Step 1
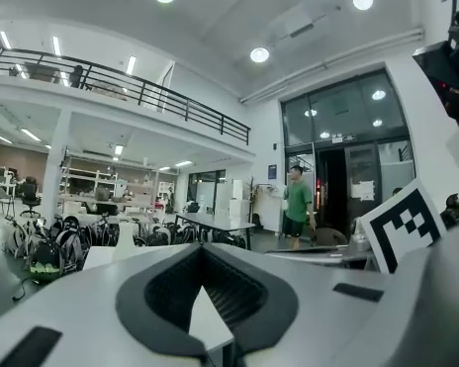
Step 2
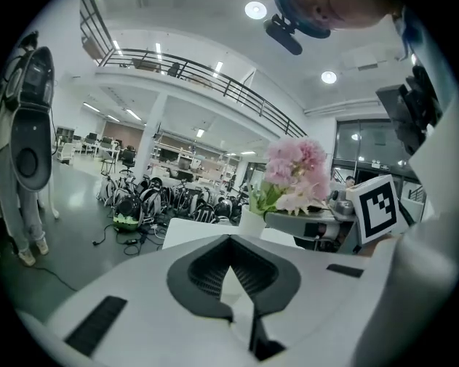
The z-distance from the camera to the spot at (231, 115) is 8.5 ft.
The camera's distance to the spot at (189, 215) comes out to 6.1 ft.
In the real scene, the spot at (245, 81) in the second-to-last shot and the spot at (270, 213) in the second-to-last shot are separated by 15.9 ft, point to point.
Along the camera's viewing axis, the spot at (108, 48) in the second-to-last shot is 9.1 ft out.
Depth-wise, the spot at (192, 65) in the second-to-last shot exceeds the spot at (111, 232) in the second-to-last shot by 6.3 ft.
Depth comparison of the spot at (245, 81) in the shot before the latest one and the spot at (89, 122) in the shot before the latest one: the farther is the spot at (245, 81) in the shot before the latest one.
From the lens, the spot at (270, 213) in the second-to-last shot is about 15.0 ft away.
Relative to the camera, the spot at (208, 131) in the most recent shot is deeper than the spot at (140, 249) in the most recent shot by 11.4 ft.
